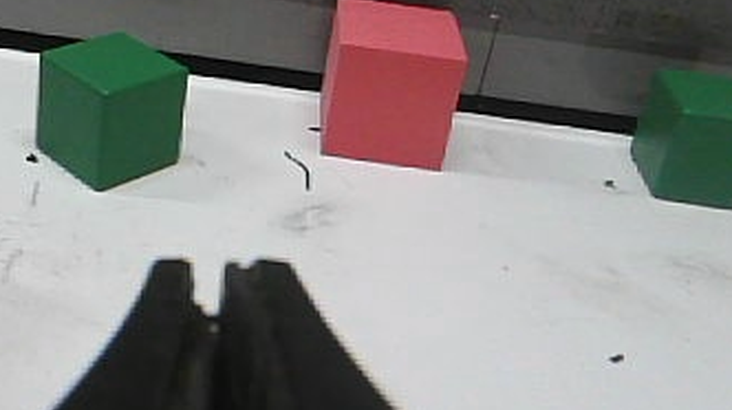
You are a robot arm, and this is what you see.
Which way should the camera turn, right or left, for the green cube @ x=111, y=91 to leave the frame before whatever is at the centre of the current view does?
right
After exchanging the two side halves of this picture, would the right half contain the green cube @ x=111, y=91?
yes
